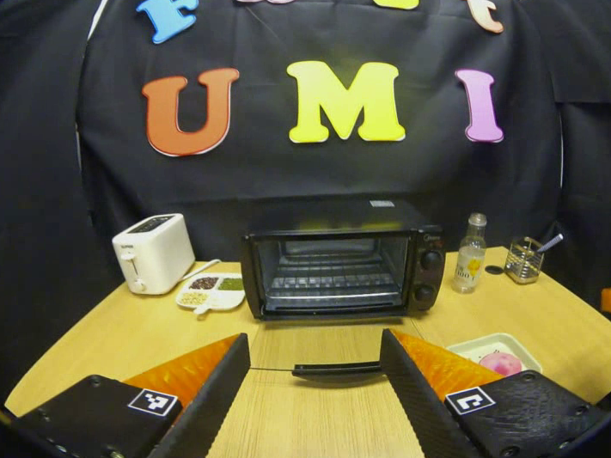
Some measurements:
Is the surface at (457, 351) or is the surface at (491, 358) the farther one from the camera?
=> the surface at (457, 351)
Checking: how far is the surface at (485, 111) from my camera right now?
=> 663 mm
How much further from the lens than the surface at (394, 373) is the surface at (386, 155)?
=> 605 mm
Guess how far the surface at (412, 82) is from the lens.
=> 663 mm
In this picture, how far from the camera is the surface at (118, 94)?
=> 595 mm
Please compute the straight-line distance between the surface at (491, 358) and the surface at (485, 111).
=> 809 mm
